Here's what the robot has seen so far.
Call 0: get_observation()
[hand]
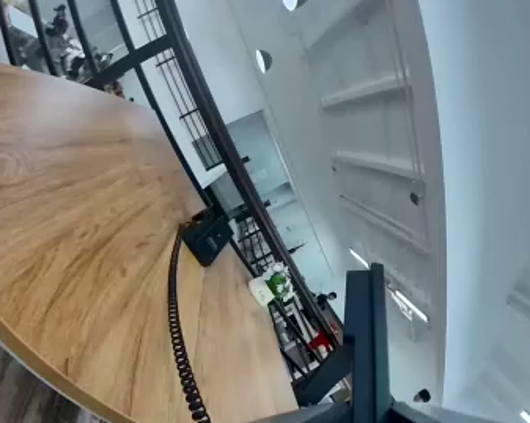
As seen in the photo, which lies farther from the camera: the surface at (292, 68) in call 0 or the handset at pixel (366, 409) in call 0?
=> surface at (292, 68) in call 0
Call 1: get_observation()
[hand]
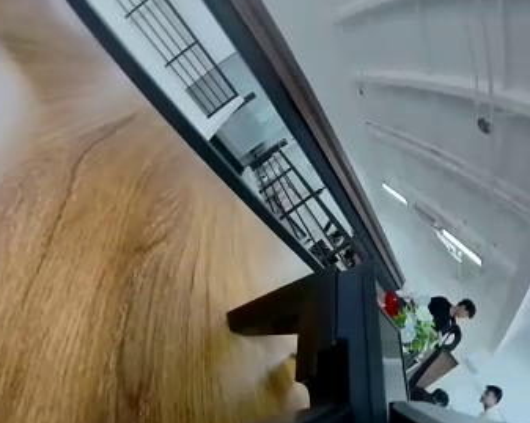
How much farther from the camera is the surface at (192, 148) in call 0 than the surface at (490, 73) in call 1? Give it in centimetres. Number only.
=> 355
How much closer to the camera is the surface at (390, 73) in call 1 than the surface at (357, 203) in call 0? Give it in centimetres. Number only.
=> 174
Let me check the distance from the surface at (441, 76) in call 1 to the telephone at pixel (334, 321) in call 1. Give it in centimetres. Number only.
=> 363
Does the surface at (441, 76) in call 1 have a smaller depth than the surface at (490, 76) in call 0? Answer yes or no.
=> No
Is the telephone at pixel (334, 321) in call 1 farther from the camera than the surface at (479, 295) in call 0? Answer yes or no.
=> No
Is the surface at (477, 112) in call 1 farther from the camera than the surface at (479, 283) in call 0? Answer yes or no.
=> Yes
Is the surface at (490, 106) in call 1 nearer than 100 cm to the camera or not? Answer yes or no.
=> No
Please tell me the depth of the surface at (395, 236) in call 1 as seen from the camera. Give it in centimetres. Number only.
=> 483
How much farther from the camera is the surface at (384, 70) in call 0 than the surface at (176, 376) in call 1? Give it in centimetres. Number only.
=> 306
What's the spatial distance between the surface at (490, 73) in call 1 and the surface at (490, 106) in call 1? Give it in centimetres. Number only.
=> 37
